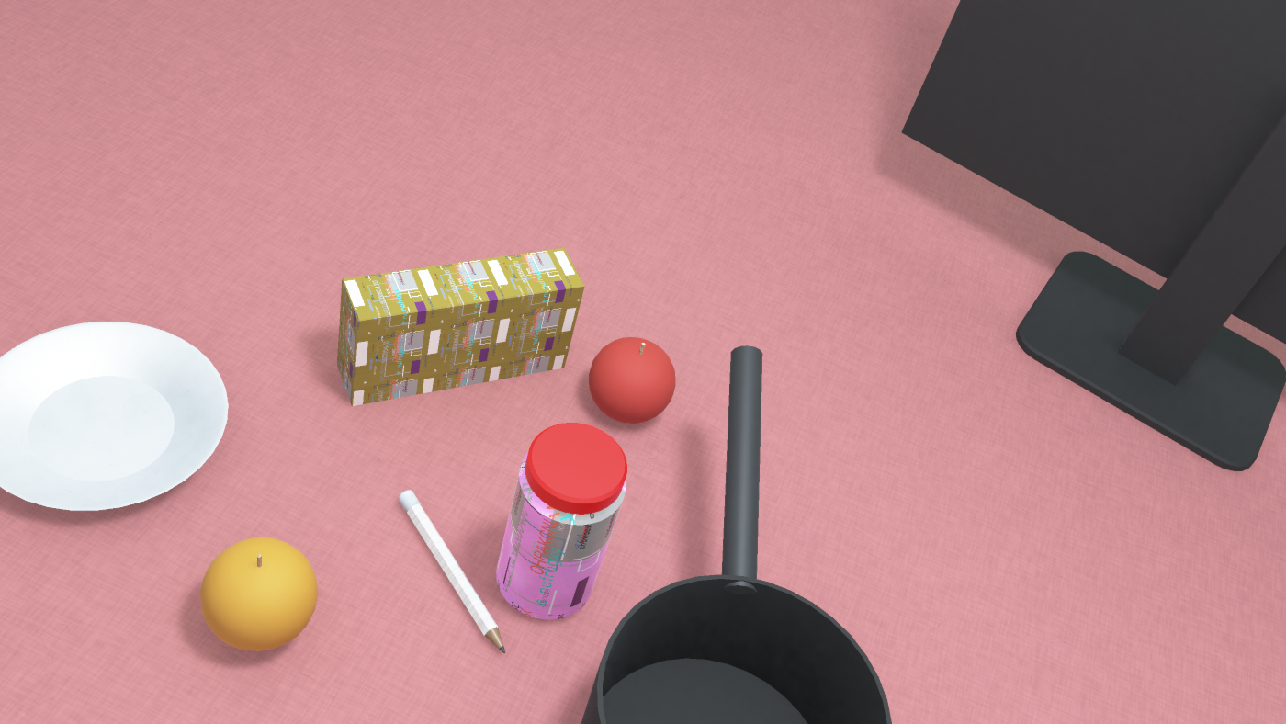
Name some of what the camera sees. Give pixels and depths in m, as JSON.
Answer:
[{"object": "pencil", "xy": [451, 568], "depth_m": 0.840}, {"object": "jar", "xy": [561, 520], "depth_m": 0.757}]

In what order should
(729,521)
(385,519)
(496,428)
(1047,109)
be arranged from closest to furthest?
1. (729,521)
2. (385,519)
3. (496,428)
4. (1047,109)

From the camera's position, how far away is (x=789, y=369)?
1.04m

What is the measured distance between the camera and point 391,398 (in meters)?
0.93

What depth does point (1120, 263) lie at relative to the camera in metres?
1.23

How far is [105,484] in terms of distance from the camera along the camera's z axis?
2.729 ft

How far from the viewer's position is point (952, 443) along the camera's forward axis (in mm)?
1025

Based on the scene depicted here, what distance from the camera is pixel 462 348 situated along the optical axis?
0.92 meters

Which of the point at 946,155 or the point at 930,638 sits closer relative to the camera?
the point at 930,638

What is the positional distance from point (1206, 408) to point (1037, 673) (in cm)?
34.2

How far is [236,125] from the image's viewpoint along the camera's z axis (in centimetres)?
109.7

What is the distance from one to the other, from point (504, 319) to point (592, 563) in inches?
8.06

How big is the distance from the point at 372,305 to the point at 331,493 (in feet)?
0.42

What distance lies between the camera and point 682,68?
1.29 metres

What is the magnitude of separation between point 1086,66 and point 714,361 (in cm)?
37.6

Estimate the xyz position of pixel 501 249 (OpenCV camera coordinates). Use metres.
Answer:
(-0.116, -0.092, 1.064)

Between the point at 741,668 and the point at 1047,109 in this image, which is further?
the point at 1047,109

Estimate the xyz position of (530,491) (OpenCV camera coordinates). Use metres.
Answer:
(-0.066, 0.076, 0.763)
